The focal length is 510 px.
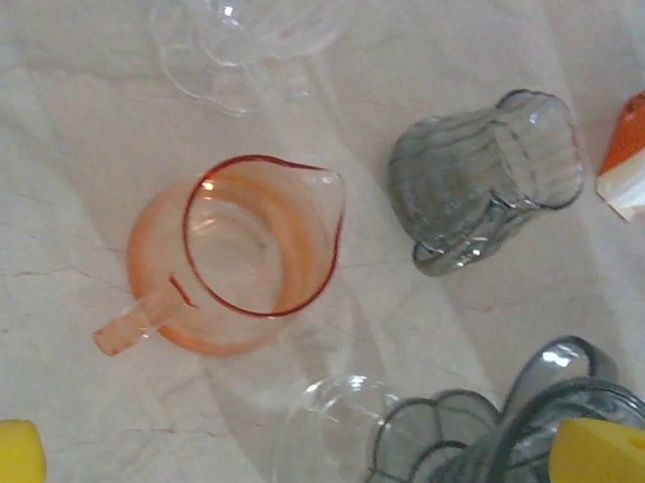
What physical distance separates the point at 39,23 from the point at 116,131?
0.246 ft

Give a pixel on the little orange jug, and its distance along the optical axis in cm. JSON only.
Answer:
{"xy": [235, 255], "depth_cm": 30.7}

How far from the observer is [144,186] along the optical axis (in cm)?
29.1

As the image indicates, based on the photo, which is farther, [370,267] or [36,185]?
[370,267]

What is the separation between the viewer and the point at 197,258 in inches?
11.64

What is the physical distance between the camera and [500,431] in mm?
160

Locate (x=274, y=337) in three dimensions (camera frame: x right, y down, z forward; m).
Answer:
(-0.029, 0.059, 0.307)

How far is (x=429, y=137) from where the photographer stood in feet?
1.125

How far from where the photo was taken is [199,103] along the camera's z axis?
1.047 ft

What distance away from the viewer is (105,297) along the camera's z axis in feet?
0.877

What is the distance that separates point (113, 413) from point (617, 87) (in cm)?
55.4

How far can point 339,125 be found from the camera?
0.365 meters

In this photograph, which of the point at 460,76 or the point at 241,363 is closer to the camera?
the point at 241,363

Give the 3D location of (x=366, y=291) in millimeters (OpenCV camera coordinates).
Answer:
(29, 34, 343)

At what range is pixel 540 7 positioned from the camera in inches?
19.98

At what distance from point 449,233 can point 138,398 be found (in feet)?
0.671

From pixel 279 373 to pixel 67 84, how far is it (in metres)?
0.209
